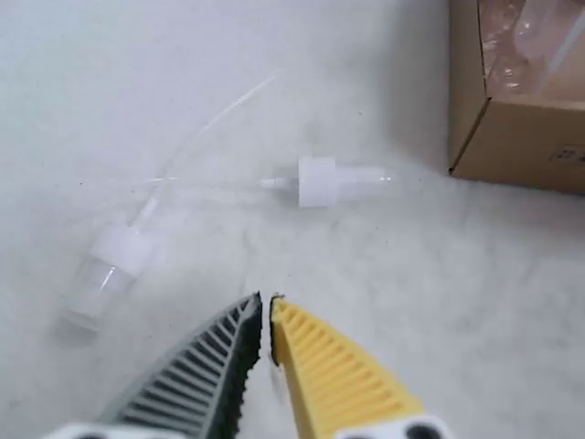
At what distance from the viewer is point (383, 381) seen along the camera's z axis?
9.4cm

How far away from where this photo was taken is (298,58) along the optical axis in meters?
0.252

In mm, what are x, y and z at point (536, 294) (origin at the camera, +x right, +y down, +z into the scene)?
(105, 32, 180)

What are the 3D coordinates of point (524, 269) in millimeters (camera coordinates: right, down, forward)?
(103, 22, 185)

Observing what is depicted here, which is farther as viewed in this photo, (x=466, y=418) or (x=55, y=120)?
(x=55, y=120)

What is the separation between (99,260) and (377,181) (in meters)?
0.139

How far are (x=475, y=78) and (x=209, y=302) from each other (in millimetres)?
160

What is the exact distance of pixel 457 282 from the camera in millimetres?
185

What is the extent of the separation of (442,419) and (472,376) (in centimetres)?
2.1

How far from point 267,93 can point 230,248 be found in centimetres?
9.7

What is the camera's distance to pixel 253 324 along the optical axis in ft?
0.390

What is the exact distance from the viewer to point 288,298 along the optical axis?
18.7 cm

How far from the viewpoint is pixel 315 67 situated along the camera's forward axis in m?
0.248

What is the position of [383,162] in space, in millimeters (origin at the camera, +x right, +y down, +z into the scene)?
(47, -30, 215)

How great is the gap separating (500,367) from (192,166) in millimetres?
171

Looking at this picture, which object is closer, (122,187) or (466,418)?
(466,418)

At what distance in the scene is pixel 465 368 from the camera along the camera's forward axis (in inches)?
6.68

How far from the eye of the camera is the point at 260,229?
0.201 metres

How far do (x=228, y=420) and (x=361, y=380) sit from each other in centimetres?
3.1

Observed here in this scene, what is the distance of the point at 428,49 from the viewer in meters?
0.248

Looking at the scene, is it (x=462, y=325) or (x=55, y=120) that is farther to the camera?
(x=55, y=120)
